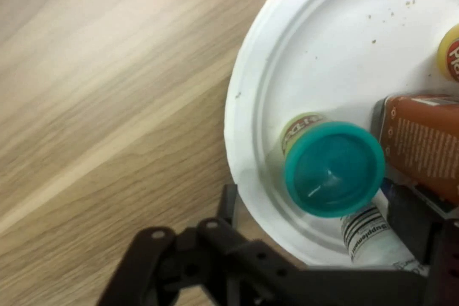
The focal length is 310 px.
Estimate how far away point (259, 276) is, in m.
0.084
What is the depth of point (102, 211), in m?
0.219
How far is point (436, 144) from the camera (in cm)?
13.7
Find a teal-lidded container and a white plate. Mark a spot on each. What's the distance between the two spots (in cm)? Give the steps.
Teal-lidded container: pixel (333, 153), depth ~ 15.6 cm
White plate: pixel (314, 66), depth ~ 18.8 cm
Gap across the image ~ 5.3 cm
Depth gap = 18.8 - 15.6 = 3.2 cm
Total distance = sqrt(gap across the image**2 + depth gap**2) = sqrt(5.3**2 + 3.2**2) = 6.2 cm
